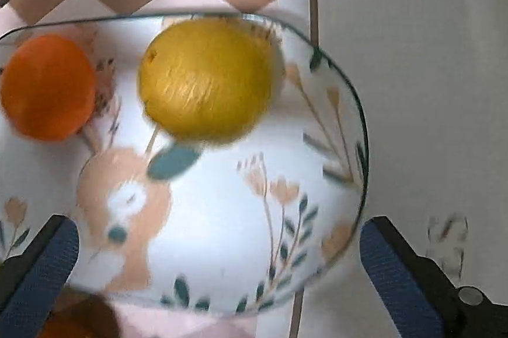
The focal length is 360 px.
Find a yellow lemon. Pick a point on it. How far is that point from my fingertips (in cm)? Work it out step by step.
Where the fingertips would meet: at (220, 217), depth: about 12.9 cm
Yellow lemon: at (205, 71), depth: about 14.3 cm
Ahead = object depth - fingertip depth = 14.3 - 12.9 = 1.4 cm
Right of the fingertips: about -0.6 cm
Down from the fingertips: about -5.5 cm
Total distance = sqrt(ahead^2 + right^2 + down^2) = sqrt(1.4^2 + (-0.6)^2 + (-5.5)^2) = 5.7 cm
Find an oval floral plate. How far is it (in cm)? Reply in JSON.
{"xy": [215, 228], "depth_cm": 18.9}
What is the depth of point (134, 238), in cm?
19.6
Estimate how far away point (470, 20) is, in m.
0.187
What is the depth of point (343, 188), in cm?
16.7
